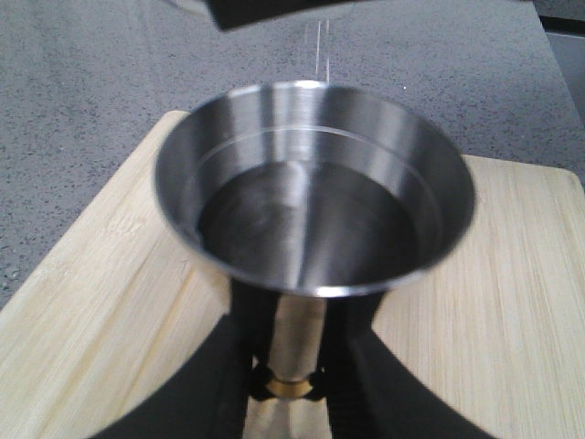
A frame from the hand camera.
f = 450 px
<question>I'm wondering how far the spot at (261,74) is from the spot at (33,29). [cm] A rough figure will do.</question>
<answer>24 centimeters</answer>
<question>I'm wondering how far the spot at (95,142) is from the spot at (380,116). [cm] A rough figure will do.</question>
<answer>29 centimeters</answer>
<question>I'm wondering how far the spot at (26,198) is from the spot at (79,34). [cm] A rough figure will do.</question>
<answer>24 centimeters</answer>
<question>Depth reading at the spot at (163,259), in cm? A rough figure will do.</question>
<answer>22 centimeters</answer>
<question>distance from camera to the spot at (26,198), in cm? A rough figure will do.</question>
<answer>28 centimeters</answer>
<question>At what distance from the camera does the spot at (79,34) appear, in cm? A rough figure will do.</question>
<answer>45 centimeters</answer>
